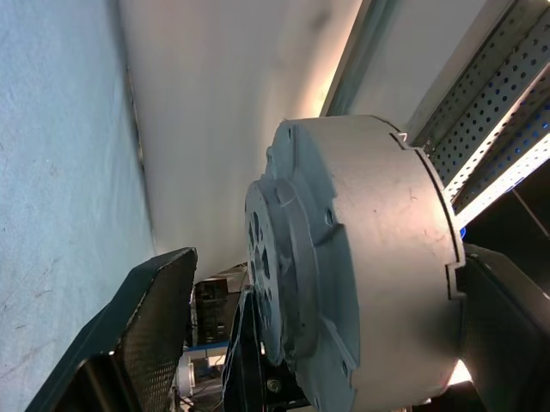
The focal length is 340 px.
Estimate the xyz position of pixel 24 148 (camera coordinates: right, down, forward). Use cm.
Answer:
(-17.0, -4.1, 22.5)

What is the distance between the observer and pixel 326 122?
9.5 cm

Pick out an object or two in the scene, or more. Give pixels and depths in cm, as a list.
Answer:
- grey housing [361,267]: 7.8 cm

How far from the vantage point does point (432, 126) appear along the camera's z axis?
707mm

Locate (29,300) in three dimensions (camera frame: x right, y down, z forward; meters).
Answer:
(-0.167, 0.063, 0.226)

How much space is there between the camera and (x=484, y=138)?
0.64 metres

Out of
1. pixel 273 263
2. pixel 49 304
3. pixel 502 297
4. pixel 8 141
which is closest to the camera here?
pixel 502 297

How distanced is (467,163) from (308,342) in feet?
2.38

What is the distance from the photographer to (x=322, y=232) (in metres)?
0.08

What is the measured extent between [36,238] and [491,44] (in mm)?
694

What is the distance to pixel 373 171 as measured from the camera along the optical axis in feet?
0.27

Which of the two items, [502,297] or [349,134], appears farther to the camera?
[349,134]

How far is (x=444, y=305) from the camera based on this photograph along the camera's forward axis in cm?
7.7

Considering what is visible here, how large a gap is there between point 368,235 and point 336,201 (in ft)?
0.04

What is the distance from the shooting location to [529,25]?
50.4 cm

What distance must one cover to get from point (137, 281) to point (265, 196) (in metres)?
0.04

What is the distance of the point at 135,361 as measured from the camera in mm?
67

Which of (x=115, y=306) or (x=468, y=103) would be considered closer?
(x=115, y=306)
